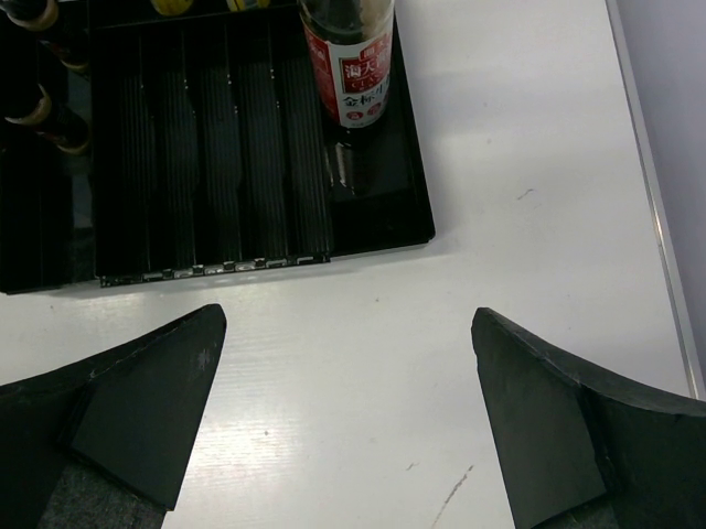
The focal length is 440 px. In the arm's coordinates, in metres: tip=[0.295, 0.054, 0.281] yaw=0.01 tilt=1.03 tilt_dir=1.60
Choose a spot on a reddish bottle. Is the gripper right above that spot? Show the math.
Reddish bottle: at (349, 32)
Spot straight below the gripper: (372, 325)
Gap right in the image ≈ -0.009 m
Gap up in the image ≈ 0.185 m
Image right, in the arm's axes = (cos(yaw), sin(yaw)) = (cos(0.01), sin(0.01)) = (1.000, 0.010)
Image up, in the arm's axes = (-sin(yaw), cos(yaw)) = (-0.010, 1.000)
Move = gap right × image right + gap up × image up = -0.009 × (1.000, 0.010) + 0.185 × (-0.010, 1.000) = (-0.011, 0.185) m
Target = tip + move = (0.295, 0.054) + (-0.011, 0.185) = (0.284, 0.239) m
Length of the move = √((-0.011)² + 0.185²) = 0.185 m
Lined up (within 0.02 m)? 0.185 ≥ 0.02, so no
